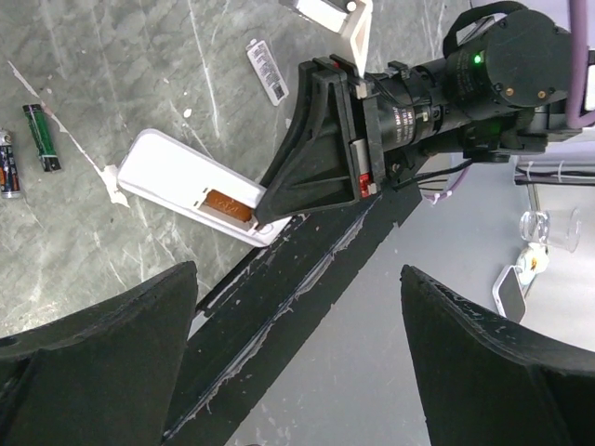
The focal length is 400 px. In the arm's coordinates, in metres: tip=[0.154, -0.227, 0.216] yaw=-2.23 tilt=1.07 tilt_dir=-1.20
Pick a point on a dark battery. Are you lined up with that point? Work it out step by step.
Dark battery: pixel (34, 111)
Spot straight below the gripper: (118, 238)
Error right in the image ≈ -0.054 m
Error up in the image ≈ 0.082 m
Image right, in the arm's axes = (cos(yaw), sin(yaw)) = (cos(-2.23), sin(-2.23)) = (-0.612, -0.790)
Image up, in the arm's axes = (-sin(yaw), cos(yaw)) = (0.790, -0.612)
Move = error right · image right + error up · image up = -0.054 · (-0.612, -0.790) + 0.082 · (0.790, -0.612) = (0.098, -0.008) m
Goal = tip + move = (0.154, -0.227) + (0.098, -0.008) = (0.252, -0.235) m
Length of the move = √(0.098² + (-0.008)²) = 0.098 m
Lined up (within 0.02 m)? 0.098 ≥ 0.02, so no
